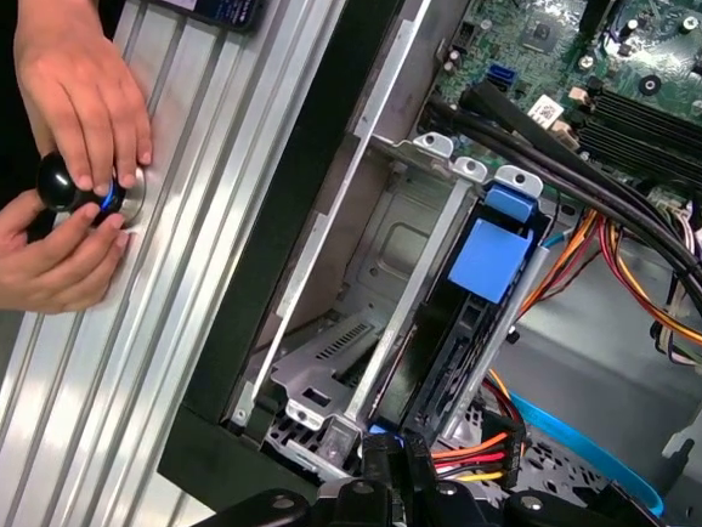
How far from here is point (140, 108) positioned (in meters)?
0.385

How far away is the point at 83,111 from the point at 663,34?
387 millimetres

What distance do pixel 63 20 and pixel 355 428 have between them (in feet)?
1.245

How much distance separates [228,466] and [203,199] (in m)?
0.244

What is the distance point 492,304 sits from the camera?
184 mm

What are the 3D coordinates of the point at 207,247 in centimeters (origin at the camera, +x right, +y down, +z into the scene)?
(-11.6, -1.3, 39.1)

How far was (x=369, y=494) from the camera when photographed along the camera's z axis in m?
0.106

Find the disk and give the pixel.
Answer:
(469, 313)

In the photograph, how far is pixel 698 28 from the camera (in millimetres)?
267

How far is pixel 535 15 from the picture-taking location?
0.957ft

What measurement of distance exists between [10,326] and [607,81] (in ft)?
5.822

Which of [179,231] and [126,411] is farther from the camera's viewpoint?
[126,411]

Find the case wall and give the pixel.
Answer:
[306, 204]

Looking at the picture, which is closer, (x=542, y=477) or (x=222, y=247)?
(x=542, y=477)

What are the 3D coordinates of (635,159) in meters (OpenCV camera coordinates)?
(0.170, -0.062, 0.278)

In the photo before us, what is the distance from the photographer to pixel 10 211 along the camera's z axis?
0.383 metres

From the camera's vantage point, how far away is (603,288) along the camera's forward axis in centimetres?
31.0

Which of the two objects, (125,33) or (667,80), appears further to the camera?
(125,33)

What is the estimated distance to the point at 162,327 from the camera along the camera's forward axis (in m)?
0.413
